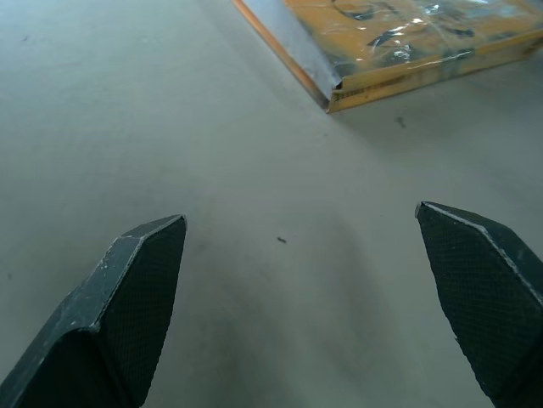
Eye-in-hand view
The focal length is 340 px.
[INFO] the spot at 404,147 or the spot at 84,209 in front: the spot at 84,209
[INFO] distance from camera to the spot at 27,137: 5.6 in
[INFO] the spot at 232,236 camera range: 5.2 in
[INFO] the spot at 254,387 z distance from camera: 4.2 in
